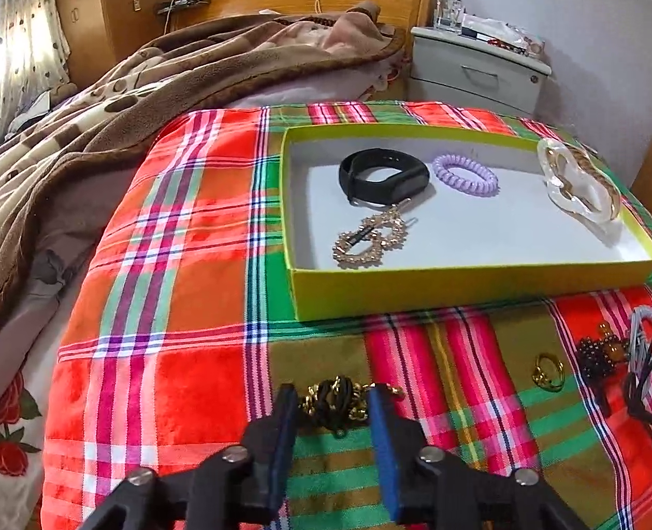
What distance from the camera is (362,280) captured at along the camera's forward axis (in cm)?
12.4

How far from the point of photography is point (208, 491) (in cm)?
5.7

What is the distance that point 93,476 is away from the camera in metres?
0.087

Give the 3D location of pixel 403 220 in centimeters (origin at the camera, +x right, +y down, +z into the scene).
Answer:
(4.7, -2.8, 19.1)

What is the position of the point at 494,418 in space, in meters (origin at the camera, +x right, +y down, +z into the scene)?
(0.072, 0.063, 0.110)

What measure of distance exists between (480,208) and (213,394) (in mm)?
202

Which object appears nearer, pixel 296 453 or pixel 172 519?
pixel 172 519

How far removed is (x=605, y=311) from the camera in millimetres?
147

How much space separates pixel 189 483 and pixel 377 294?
0.100 metres

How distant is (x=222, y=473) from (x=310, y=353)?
0.073m

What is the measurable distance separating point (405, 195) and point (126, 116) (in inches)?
16.23

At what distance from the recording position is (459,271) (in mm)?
125

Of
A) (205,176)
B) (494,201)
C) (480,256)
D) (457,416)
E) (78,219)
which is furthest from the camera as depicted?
(78,219)

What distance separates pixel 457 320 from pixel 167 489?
5.43 inches

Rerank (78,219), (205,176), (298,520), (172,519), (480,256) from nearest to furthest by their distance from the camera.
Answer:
(172,519) < (298,520) < (480,256) < (205,176) < (78,219)

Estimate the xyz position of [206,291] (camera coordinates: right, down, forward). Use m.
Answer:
(-0.062, 0.013, 0.156)

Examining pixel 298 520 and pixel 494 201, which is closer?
pixel 298 520

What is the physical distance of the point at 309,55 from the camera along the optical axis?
0.554 m

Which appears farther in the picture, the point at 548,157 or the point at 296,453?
the point at 548,157

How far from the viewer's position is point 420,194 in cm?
21.2

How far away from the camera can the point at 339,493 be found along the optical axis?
0.093 meters

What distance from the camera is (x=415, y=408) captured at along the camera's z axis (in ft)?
0.381

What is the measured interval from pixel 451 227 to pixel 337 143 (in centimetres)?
10.7
